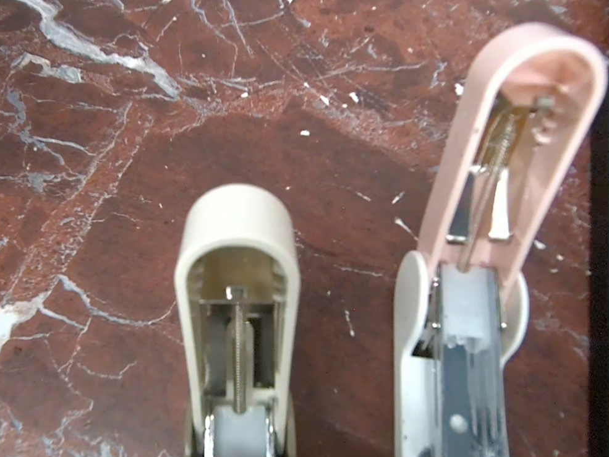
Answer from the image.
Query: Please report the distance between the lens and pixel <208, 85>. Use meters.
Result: 0.176 m
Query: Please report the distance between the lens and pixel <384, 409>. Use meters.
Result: 0.128 m
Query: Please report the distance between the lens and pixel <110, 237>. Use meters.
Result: 0.144 m
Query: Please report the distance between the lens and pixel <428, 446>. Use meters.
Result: 0.115 m
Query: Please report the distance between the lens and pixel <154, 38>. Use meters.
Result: 0.186 m
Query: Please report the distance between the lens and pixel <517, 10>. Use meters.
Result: 0.202 m
